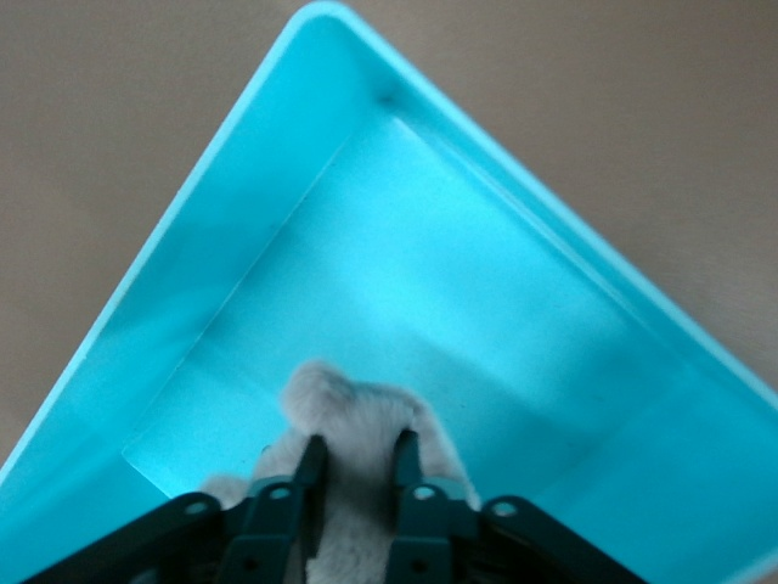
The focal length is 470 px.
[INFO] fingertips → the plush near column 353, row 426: 2.1 centimetres.
